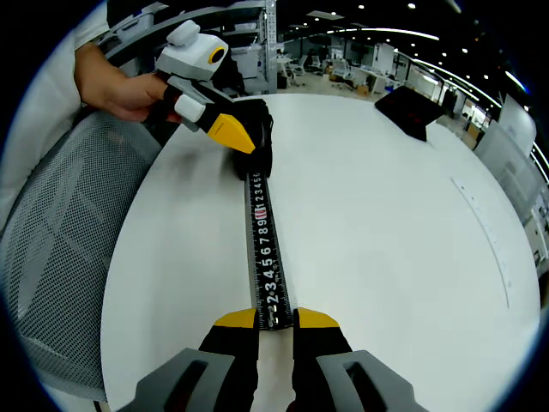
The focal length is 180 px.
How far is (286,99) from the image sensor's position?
432 millimetres

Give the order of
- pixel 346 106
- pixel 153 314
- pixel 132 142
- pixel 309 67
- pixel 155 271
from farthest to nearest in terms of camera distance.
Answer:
pixel 309 67 > pixel 346 106 > pixel 132 142 > pixel 155 271 > pixel 153 314

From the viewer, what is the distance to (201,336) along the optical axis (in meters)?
0.110

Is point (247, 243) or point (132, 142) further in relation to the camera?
point (132, 142)

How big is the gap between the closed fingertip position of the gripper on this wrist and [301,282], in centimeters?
2.3

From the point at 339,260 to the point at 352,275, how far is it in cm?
1.8

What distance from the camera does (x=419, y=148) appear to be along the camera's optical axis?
0.289 metres

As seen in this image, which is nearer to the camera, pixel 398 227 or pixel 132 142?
pixel 398 227

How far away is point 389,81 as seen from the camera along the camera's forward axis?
281.9 centimetres

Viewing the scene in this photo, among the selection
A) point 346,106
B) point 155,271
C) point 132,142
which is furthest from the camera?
point 346,106

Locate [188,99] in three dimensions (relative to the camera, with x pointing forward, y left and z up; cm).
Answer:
(14.4, 9.3, 12.3)

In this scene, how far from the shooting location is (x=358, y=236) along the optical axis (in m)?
0.165

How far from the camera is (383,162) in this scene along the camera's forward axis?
24.2cm

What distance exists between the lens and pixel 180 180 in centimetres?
22.0

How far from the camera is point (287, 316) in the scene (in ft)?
0.352

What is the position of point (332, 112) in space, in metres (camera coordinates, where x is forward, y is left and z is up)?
(0.367, -0.131, 0.253)

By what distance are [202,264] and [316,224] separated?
0.113 meters

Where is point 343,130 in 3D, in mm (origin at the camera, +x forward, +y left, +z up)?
(302, -126, 166)

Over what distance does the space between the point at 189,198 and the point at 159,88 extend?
0.143 m

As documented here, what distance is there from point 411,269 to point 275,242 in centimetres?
13.9

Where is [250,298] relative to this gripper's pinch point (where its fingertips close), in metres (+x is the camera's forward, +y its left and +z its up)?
(0.007, 0.025, -0.001)

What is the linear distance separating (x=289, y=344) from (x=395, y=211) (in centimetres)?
18.0

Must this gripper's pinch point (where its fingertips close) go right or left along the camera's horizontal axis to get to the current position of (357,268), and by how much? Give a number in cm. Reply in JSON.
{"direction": "right", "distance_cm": 6.7}

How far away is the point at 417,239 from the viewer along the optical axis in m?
0.159

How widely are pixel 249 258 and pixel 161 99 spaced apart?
0.206 m

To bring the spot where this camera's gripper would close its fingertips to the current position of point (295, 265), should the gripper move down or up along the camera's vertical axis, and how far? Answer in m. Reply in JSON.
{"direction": "up", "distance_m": 0.022}

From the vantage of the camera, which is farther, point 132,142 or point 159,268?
point 132,142
